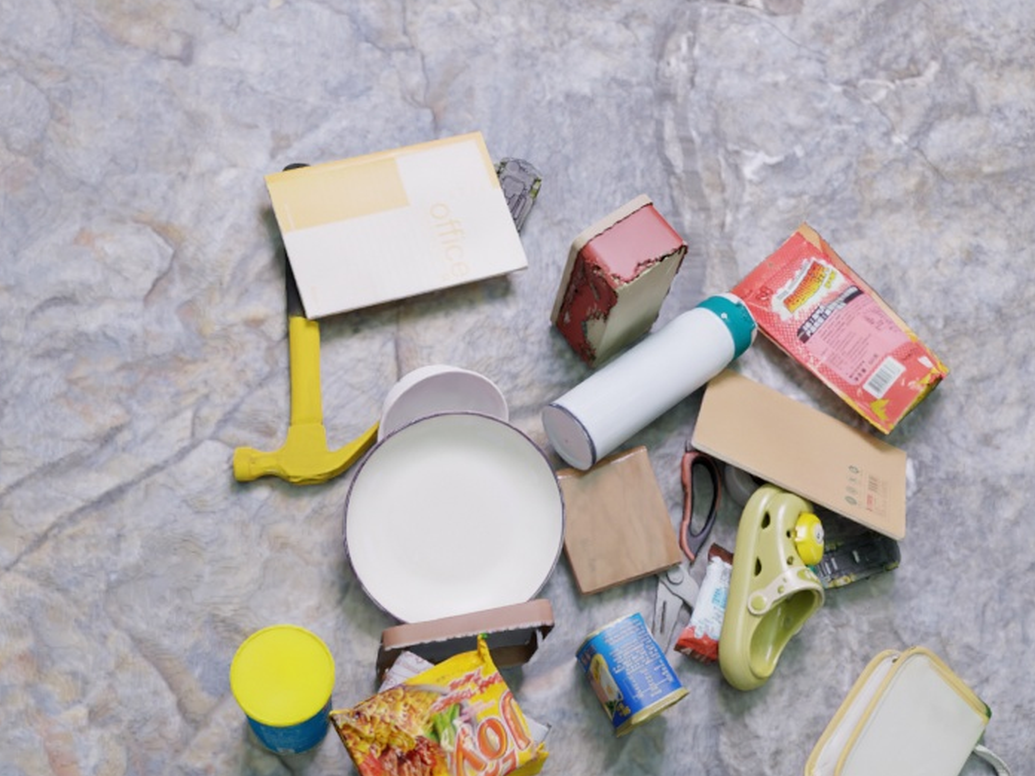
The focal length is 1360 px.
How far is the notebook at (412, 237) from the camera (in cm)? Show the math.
Edge pixels: (284, 250), (504, 197)
Actual size across the view ≈ 20.5 cm
Size in the image = sqrt((504 - 284)^2 + (250 - 197)^2) = 226 px
Depth = focal length * actual size / size in the image = 1360 * 20.5 / 226 = 123.4 cm
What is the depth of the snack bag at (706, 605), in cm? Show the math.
Edge pixels: (714, 544), (694, 659)
Actual size across the view ≈ 10.4 cm
Size in the image = sqrt((714 - 694)^2 + (659 - 544)^2) = 117 px
Depth = focal length * actual size / size in the image = 1360 * 10.4 / 117 = 120.9 cm
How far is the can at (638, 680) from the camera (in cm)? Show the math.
Edge pixels: (601, 628), (654, 716)
Actual size across the view ≈ 8.7 cm
Size in the image = sqrt((654 - 601)^2 + (716 - 628)^2) = 103 px
Depth = focal length * actual size / size in the image = 1360 * 8.7 / 103 = 114.9 cm
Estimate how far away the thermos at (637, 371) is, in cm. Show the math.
Edge pixels: (552, 448), (747, 309)
Actual size across the view ≈ 21.8 cm
Size in the image = sqrt((747 - 552)^2 + (448 - 309)^2) = 239 px
Depth = focal length * actual size / size in the image = 1360 * 21.8 / 239 = 124.1 cm
